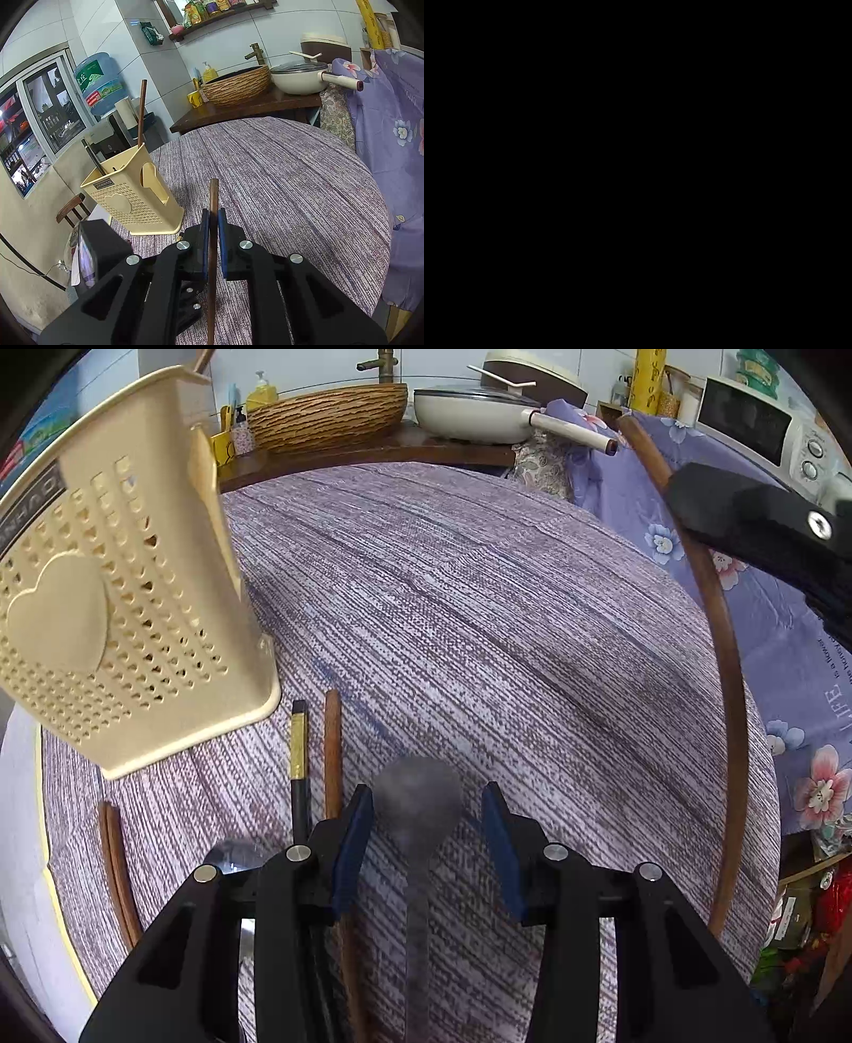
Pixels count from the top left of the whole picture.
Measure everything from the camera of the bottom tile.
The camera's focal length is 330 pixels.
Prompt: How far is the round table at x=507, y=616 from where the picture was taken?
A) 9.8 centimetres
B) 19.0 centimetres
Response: B

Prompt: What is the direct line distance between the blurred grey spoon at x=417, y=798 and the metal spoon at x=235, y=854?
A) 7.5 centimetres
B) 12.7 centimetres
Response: A

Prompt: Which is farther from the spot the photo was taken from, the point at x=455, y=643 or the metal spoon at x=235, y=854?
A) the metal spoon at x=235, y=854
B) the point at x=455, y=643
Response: B

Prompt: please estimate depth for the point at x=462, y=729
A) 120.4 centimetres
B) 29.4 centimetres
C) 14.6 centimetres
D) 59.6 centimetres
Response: C

